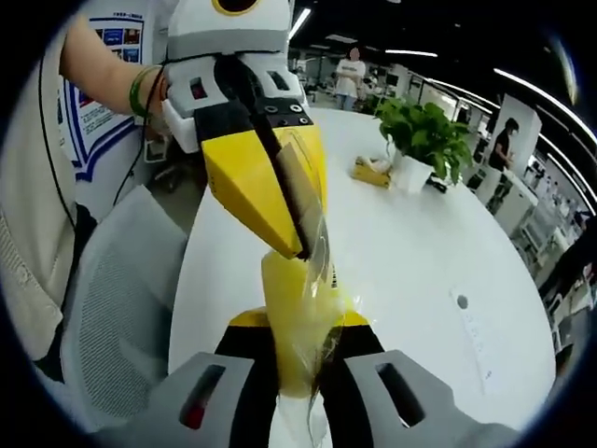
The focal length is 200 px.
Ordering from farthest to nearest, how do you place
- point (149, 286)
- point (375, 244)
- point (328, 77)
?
point (328, 77)
point (375, 244)
point (149, 286)

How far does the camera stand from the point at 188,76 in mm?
72

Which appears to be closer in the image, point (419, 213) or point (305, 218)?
point (305, 218)

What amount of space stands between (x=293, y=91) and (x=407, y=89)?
237.42 inches

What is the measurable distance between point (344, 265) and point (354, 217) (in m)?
0.155

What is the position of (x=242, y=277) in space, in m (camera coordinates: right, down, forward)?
(-0.104, 0.104, 0.339)

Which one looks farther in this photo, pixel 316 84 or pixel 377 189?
pixel 316 84

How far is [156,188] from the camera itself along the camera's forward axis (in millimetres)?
1783

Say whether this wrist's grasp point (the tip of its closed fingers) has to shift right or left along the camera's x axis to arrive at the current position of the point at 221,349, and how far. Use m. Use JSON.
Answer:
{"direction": "left", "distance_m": 0.042}

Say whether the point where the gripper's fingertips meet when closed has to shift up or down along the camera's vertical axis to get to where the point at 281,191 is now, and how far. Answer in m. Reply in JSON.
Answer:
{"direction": "up", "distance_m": 0.065}

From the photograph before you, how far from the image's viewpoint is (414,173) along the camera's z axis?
547 millimetres

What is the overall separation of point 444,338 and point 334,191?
1.563 ft

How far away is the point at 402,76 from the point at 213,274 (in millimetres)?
6118

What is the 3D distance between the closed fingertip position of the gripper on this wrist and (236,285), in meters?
0.242

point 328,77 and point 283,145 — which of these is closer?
point 283,145

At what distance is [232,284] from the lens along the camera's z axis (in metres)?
0.327

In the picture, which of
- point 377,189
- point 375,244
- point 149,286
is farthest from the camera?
point 377,189

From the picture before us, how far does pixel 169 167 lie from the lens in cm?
190.8

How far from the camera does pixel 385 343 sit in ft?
0.861

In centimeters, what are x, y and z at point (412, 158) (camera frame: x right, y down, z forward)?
(35.1, -19.4, 51.9)

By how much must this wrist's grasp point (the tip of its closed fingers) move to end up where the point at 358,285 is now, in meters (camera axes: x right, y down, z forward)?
(0.100, 0.067, 0.220)

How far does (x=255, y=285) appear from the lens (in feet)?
1.085

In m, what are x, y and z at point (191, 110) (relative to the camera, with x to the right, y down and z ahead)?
(-0.046, -0.047, 0.065)

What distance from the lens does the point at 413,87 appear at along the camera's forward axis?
3.783 meters

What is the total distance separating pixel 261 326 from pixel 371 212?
486 mm

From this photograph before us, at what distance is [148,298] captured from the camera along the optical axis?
0.819ft

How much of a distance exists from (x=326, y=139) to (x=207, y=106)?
2.959ft
